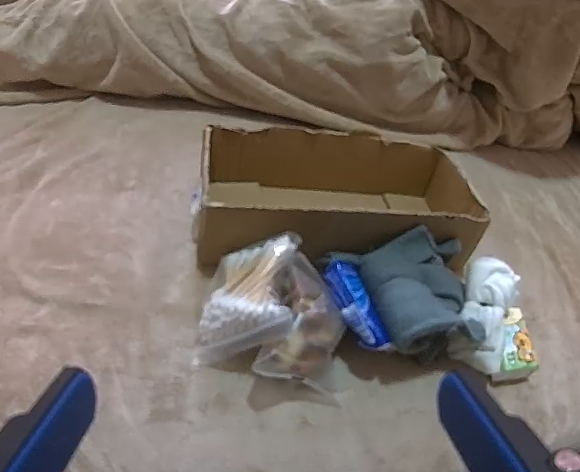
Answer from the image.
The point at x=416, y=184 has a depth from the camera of 45.0 cm.
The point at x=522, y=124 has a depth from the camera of 64.0 cm.
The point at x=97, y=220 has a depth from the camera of 36.0 cm.
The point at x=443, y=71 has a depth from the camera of 56.4 cm.
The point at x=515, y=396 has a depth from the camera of 30.1 cm.
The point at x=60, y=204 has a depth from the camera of 36.9 cm.
